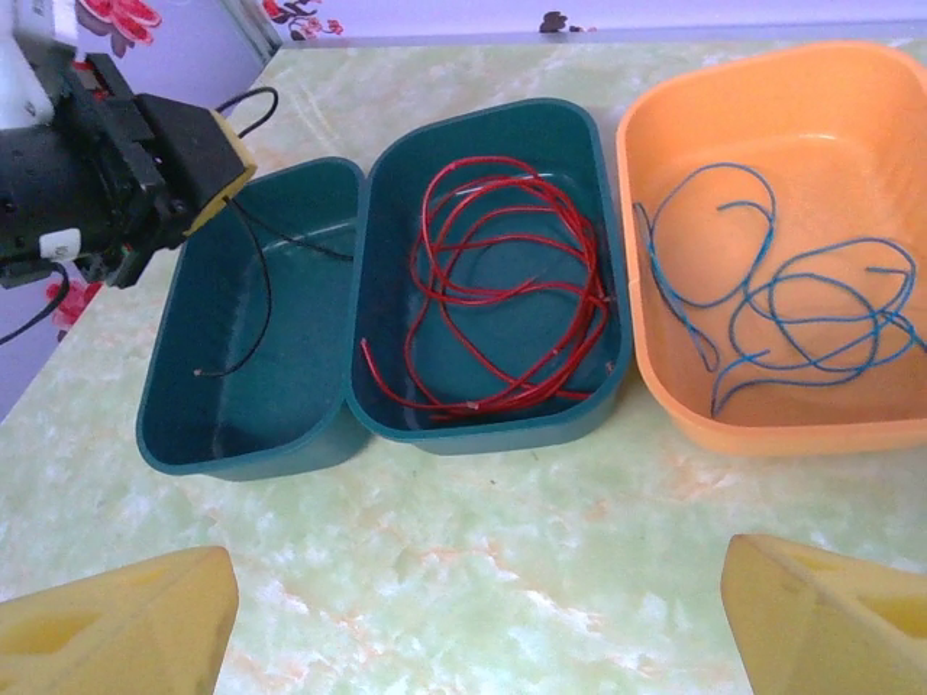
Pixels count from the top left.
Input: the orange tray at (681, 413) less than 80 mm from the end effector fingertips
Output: no
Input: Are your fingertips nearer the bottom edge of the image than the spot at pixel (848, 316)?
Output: yes
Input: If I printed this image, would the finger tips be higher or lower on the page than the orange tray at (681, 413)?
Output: lower
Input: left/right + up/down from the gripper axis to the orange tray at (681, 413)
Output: right: 96 mm, down: 63 mm
